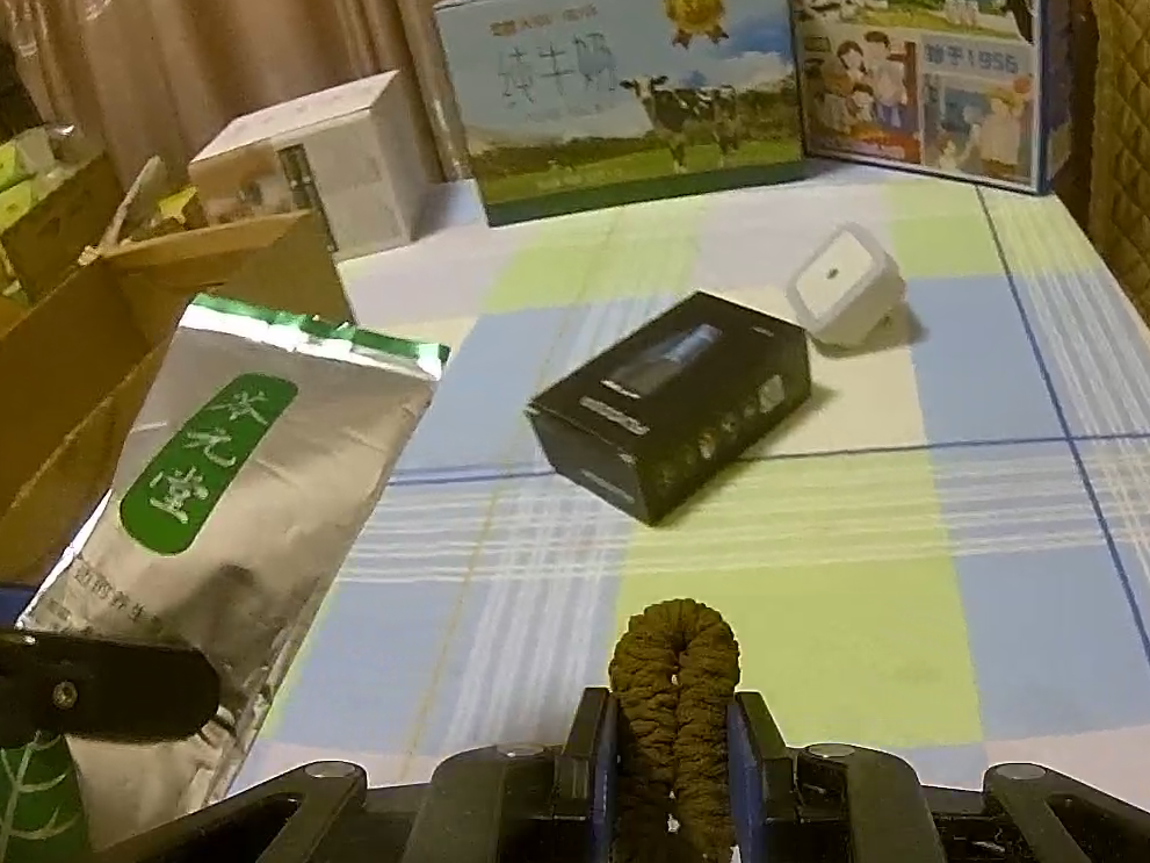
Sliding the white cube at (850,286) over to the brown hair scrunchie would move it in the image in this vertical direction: down.
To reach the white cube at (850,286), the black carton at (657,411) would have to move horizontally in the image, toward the right.
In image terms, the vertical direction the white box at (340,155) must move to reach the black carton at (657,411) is down.
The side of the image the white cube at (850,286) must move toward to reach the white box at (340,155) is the left.
